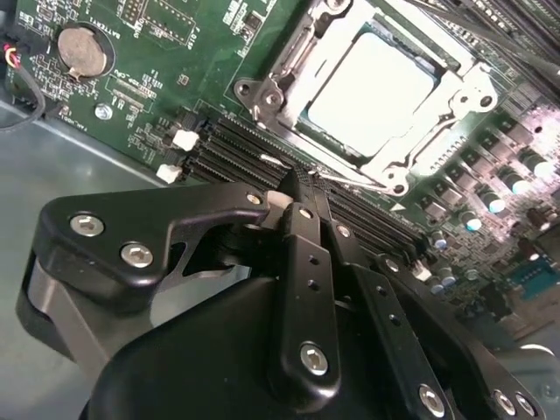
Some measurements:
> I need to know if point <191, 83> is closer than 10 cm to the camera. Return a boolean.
False
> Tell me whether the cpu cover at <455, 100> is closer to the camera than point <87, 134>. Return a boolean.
True
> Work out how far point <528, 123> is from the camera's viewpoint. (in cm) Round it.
It's roughly 16 cm from the lens.
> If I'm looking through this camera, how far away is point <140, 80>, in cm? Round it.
Estimated at 16 cm.
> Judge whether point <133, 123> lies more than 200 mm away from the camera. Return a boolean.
False
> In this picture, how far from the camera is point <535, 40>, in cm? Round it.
14 cm.
